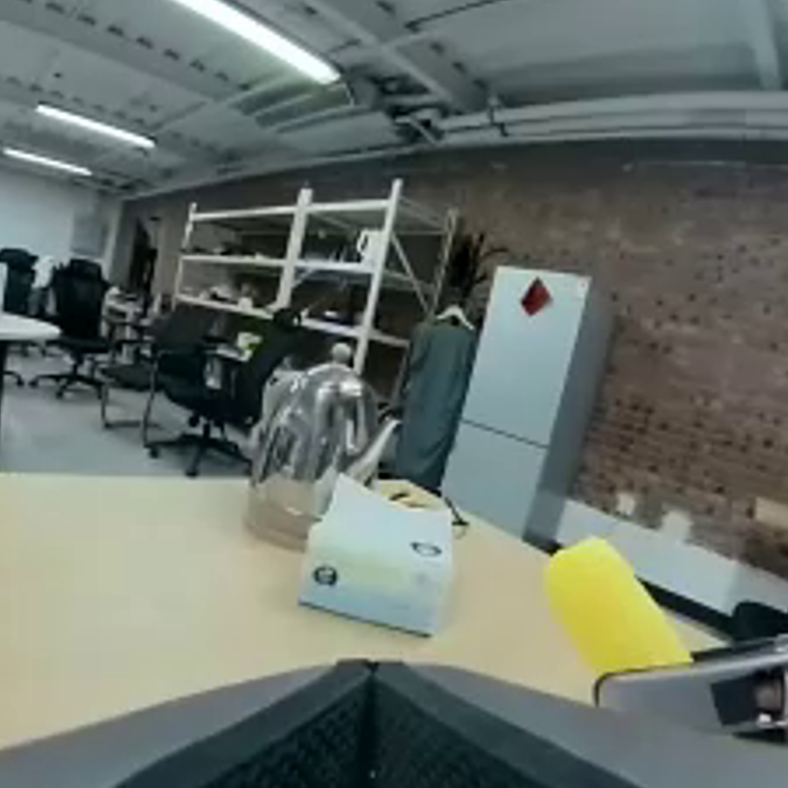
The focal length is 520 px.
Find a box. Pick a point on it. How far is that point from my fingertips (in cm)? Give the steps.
Where the fingertips would meet: pixel (398, 651), depth ≈ 11.0 cm
Box: pixel (379, 562), depth ≈ 45.5 cm
Forward = object depth - fingertip depth = 45.5 - 11.0 = 34.5 cm
Right of the fingertips ≈ 0.8 cm
Down from the fingertips ≈ 8.2 cm
Total distance = sqrt(forward^2 + right^2 + down^2) = sqrt(34.5^2 + 0.8^2 + 8.2^2) = 35.5 cm
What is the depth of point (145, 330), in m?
4.551
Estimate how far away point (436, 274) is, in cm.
360.4
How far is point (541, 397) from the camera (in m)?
2.445
